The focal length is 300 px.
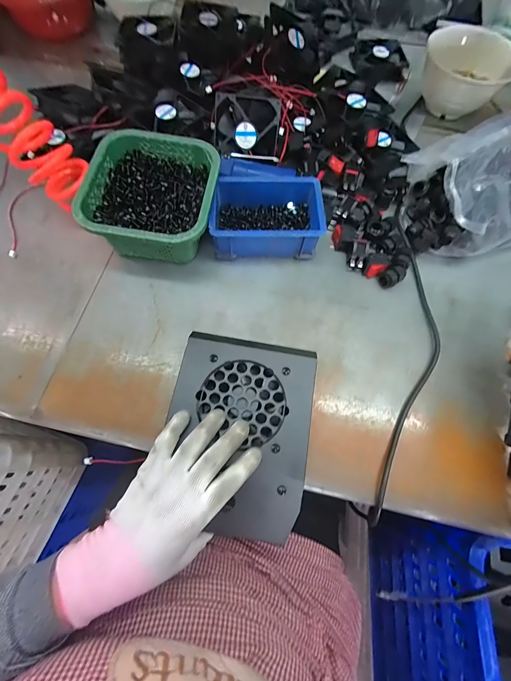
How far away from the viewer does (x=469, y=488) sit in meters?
0.329

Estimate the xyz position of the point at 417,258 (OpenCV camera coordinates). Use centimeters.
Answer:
(23.0, -11.7, 42.4)

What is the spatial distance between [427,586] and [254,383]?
0.440 metres

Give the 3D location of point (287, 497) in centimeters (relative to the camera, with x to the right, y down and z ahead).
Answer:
(3.1, 15.4, 29.4)

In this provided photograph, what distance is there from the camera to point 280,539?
0.944 feet

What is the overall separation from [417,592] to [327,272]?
1.741 ft

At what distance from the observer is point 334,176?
1.442ft

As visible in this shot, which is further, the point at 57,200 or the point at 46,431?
the point at 46,431

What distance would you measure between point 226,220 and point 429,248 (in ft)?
0.935

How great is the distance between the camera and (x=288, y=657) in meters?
0.283

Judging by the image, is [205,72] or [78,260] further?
[205,72]

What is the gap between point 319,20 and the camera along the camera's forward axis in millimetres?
607

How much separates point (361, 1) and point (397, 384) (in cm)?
80.9

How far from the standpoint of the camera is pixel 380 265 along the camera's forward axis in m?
0.397

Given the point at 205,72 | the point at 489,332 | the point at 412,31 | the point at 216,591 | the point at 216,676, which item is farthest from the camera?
the point at 412,31

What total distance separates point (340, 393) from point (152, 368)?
0.744 feet

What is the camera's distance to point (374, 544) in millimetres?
623

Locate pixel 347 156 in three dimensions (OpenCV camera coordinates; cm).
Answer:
(14.0, -27.9, 45.3)

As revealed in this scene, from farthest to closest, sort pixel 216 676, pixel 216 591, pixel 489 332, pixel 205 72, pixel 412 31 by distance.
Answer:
1. pixel 412 31
2. pixel 205 72
3. pixel 489 332
4. pixel 216 591
5. pixel 216 676

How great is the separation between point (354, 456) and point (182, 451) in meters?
0.187

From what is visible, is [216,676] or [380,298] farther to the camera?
[380,298]

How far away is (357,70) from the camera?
1.942ft

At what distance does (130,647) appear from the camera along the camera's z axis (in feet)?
0.753
